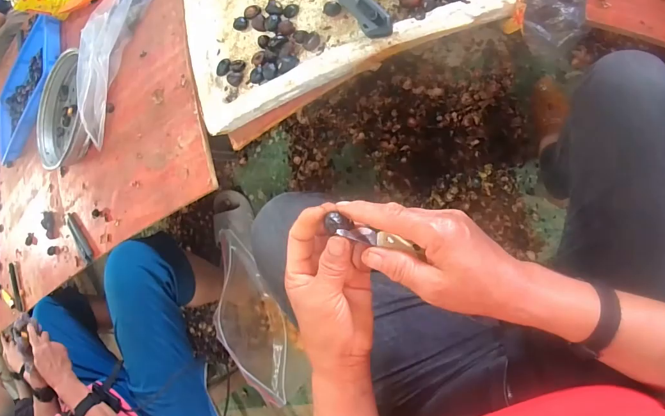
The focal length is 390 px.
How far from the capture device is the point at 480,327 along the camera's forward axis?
1.492 ft

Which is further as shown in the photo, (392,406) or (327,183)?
(327,183)

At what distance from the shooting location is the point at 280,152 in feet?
3.180

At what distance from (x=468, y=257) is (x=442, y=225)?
0.095 ft

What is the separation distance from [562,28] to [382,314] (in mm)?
641

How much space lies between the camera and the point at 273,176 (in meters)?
0.985

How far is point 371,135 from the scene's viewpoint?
2.851ft

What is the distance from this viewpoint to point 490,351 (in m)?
0.392

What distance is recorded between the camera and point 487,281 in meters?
0.256

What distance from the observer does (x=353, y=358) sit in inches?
12.56

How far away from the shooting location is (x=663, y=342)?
21.9 cm

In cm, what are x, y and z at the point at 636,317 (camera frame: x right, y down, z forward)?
(23.9, 8.4, 23.5)

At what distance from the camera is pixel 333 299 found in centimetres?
30.3

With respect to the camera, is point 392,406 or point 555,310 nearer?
point 555,310

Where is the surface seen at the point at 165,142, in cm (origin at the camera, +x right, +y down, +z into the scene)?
(-26.5, -10.5, 57.6)

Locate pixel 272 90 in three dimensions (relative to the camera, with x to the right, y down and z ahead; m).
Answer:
(-0.081, -0.150, 0.486)

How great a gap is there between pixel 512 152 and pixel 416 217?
22.60 inches

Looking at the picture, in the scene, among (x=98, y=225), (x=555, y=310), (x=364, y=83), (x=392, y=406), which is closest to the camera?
(x=555, y=310)

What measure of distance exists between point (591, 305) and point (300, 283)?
235 millimetres

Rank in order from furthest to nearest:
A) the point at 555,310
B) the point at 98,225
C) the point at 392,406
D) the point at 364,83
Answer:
the point at 364,83
the point at 98,225
the point at 392,406
the point at 555,310

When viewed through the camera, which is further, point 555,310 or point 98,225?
point 98,225

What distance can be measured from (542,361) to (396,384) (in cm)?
16.8

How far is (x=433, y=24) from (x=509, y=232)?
49.2 cm
